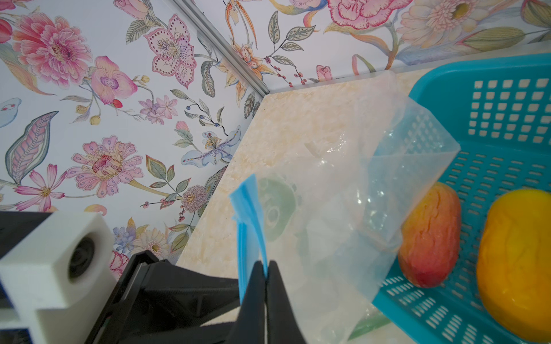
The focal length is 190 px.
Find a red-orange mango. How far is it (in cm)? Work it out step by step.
Position in the image: (429, 236)
Edges: (423, 287), (439, 182)
Span in pixels = sqrt((439 - 423)^2 + (287 - 182)^2) = 106 px
Real span: about 11.1 cm
Distance = focal length * real span / span in pixels = 190 * 11.1 / 106 = 19.9 cm
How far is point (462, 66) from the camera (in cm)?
21.2
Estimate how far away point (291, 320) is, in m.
0.061
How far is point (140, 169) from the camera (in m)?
0.552
